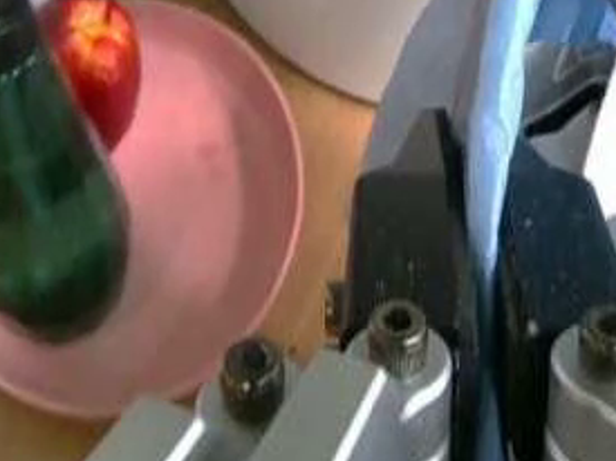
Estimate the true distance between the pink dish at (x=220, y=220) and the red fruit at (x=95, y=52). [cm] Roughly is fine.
My estimate is 10 centimetres.
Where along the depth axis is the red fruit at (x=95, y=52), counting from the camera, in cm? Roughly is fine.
About 40 centimetres.
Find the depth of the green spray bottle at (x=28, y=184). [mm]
Maybe 341 millimetres.
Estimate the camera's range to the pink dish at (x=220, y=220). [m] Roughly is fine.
Estimated at 0.44 metres.
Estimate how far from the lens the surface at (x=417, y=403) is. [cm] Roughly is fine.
The depth is 9 centimetres.
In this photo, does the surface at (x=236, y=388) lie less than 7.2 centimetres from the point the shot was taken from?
no
